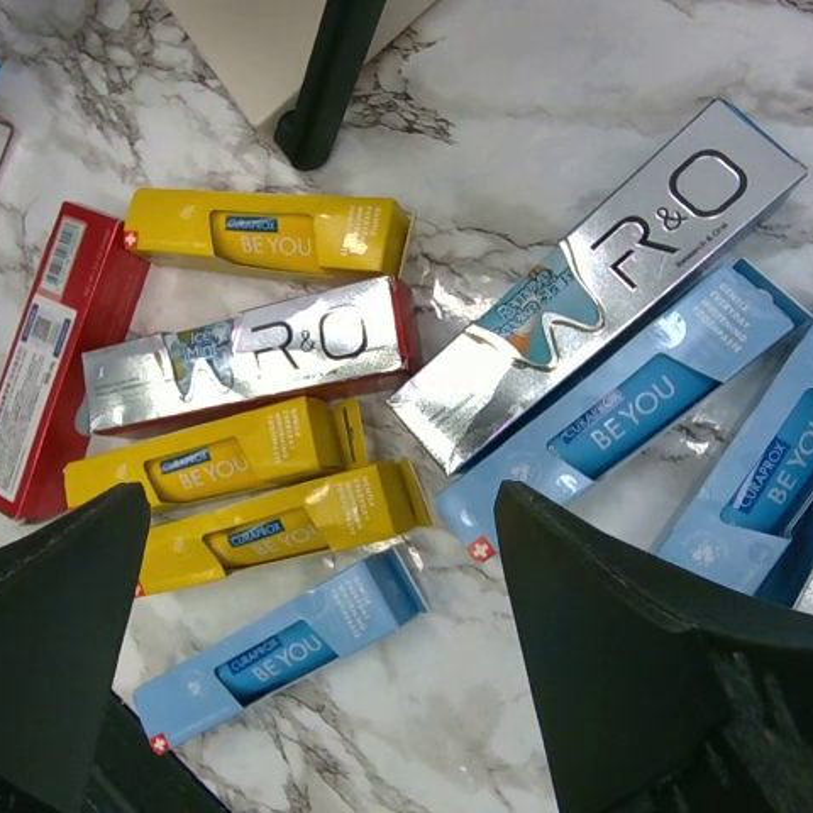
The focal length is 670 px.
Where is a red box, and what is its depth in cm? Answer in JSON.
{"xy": [87, 292], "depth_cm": 37.9}
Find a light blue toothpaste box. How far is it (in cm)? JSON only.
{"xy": [730, 534], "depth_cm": 26.0}
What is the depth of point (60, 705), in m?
0.103
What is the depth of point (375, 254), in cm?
32.0
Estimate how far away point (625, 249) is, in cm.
27.4
